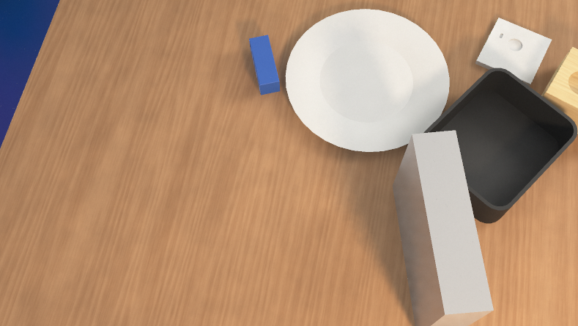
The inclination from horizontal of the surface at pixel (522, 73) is 0°.
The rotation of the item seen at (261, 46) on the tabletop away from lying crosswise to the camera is 78°.
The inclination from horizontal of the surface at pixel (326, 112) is 17°.
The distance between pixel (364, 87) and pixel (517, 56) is 25cm.
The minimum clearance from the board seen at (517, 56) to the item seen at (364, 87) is 5cm.
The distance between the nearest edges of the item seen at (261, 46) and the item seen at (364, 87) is 1cm.
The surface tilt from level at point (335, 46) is 15°.
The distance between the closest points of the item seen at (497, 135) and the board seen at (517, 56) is 3cm.
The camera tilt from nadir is 22°.
